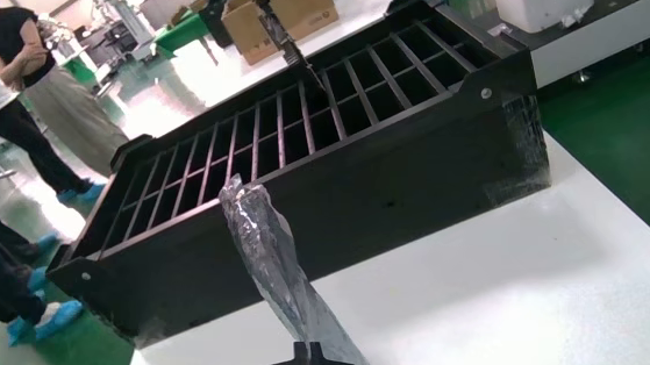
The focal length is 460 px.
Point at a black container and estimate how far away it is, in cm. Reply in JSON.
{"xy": [421, 137], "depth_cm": 45.0}
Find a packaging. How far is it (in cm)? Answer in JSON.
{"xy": [302, 2], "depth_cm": 129.0}
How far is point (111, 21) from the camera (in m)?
6.99
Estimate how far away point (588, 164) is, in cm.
137.5
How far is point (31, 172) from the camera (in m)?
4.91
